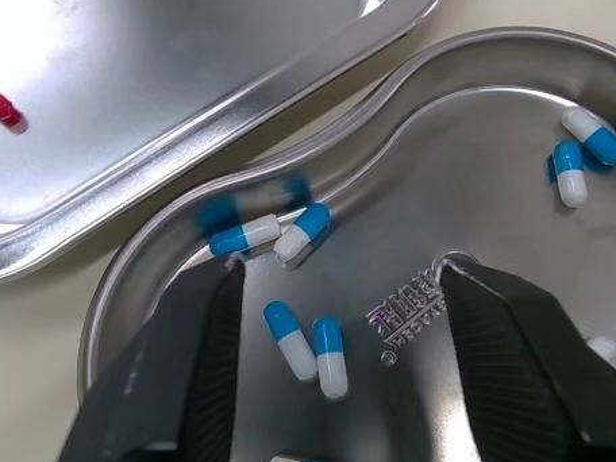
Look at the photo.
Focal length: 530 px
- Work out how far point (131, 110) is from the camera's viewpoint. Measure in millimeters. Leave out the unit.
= 183
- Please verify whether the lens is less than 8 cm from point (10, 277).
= no
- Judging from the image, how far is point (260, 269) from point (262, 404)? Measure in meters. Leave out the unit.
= 0.038
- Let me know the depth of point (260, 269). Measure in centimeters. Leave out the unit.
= 15.5
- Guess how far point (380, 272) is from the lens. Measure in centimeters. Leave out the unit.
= 15.3
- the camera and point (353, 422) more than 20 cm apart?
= no
